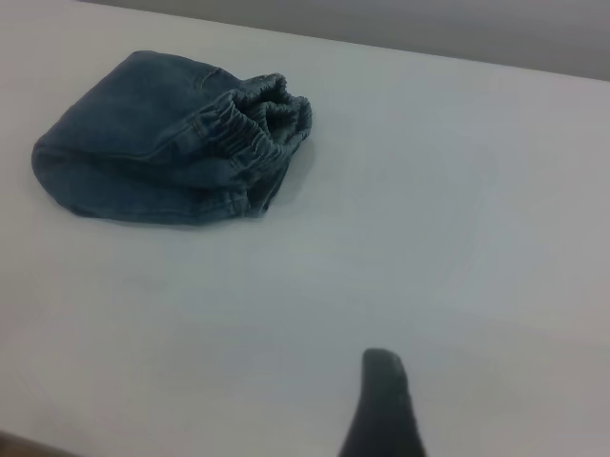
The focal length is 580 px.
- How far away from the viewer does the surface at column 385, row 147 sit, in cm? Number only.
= 64.5
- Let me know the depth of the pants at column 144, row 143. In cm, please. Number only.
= 55.3
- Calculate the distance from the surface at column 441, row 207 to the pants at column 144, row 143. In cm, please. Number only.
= 29.9
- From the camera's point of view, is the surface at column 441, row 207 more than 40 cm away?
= yes
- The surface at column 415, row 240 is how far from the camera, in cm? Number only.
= 56.1
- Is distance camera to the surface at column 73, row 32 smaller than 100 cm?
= yes
